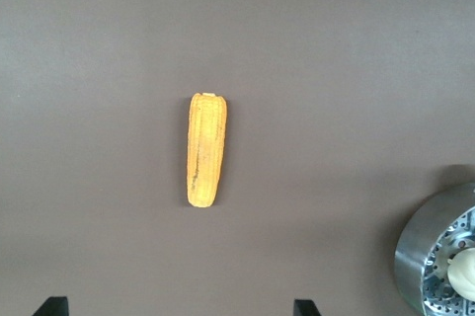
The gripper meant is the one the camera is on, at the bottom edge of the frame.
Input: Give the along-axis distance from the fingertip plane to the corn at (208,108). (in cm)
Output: 34.6cm.
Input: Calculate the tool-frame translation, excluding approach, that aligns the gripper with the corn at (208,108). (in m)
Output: Right: 0.013m, up: 0.100m.
